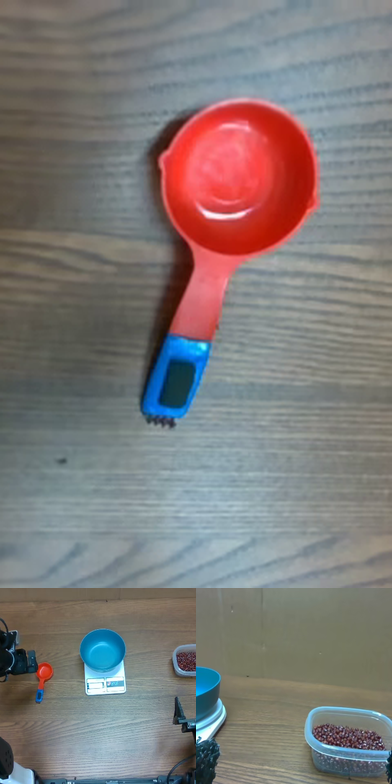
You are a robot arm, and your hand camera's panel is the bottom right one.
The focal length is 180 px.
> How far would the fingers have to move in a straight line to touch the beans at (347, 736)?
25.1 cm
